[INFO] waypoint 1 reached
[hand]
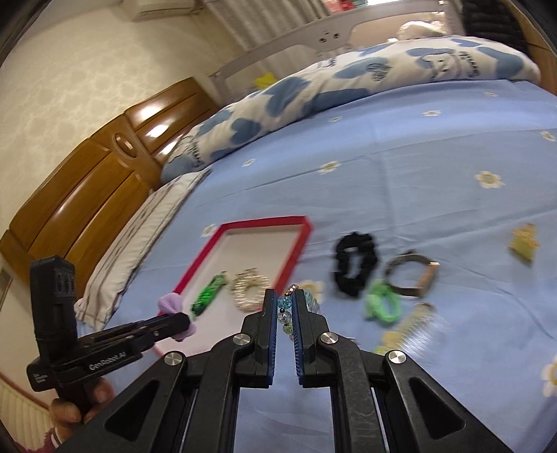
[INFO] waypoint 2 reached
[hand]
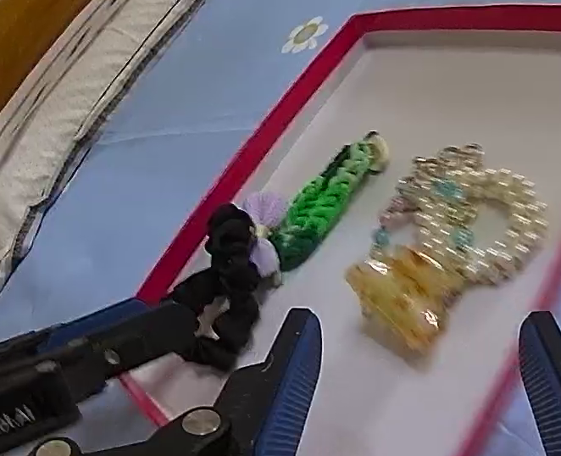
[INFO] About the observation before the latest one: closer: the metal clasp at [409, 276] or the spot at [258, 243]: metal clasp at [409, 276]
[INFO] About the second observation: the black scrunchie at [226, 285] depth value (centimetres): 27.0
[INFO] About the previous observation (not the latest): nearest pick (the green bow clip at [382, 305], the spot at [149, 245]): green bow clip at [382, 305]
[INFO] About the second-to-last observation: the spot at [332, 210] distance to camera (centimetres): 36.4
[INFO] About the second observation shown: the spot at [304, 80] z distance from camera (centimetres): 34.1
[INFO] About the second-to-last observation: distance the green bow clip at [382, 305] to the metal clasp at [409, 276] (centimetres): 5.1
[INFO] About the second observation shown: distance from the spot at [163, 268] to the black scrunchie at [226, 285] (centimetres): 5.7
